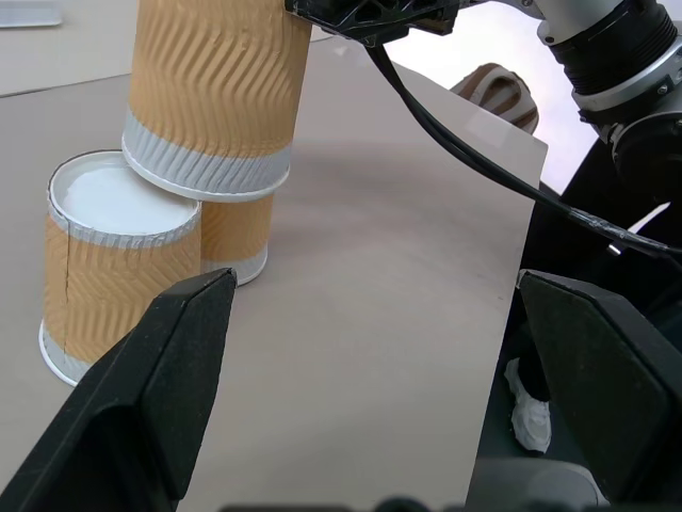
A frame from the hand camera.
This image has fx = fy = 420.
[request] What's the camera's distance to the spot at pixel (185, 306)? (in meters) No need to be exact.
[reply] 0.07 meters
[request] How much farther away does the spot at pixel (47, 324) sit than the spot at pixel (184, 64)? (in meters) No need to be exact.
[reply] 0.03 meters
[request] Which is nearest the camera out of the spot at pixel (329, 296) and the spot at pixel (465, 432)?
[reply] The spot at pixel (465, 432)
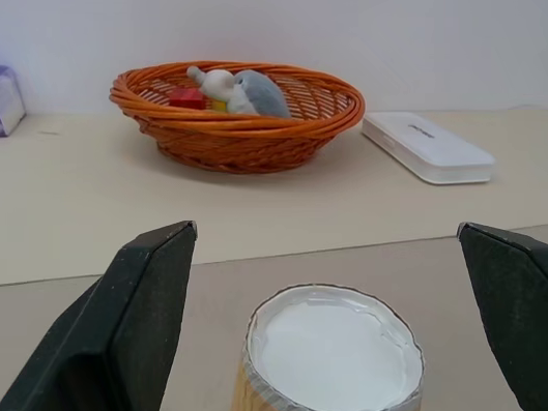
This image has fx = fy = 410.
[request] What's the camera's distance to the spot at pixel (224, 273)? (in meters) No need to be exact.
[reply] 0.28 meters
[request] How much farther away does the spot at pixel (398, 164) sit than the spot at pixel (251, 254)? (in meters) No need to be exact.
[reply] 0.18 meters
[request] Which is nearest the camera out of the spot at pixel (279, 323) and the spot at pixel (154, 367)?
[reply] The spot at pixel (154, 367)
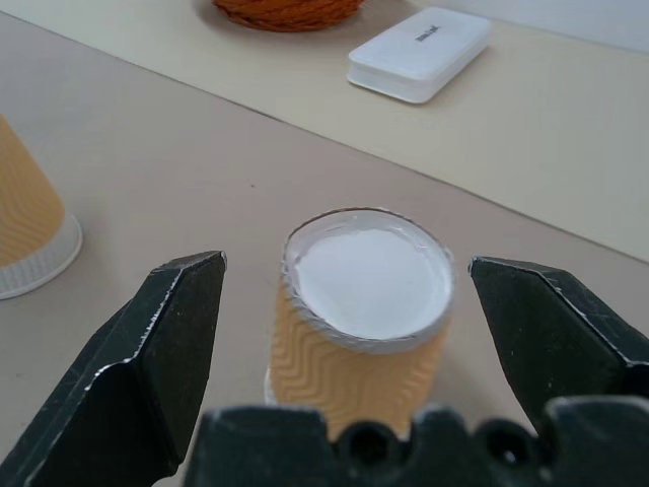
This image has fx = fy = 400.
[request] What's the camera's distance to the spot at pixel (425, 319)? (in meters) No need to be exact.
[reply] 0.11 meters
[request] How much farther away does the spot at pixel (357, 215) sit than the spot at pixel (200, 318)? (in meters) No need to be exact.
[reply] 0.05 meters
[request] Which is nearest the camera out of the spot at pixel (179, 315) and the spot at pixel (617, 273)?
[reply] The spot at pixel (179, 315)
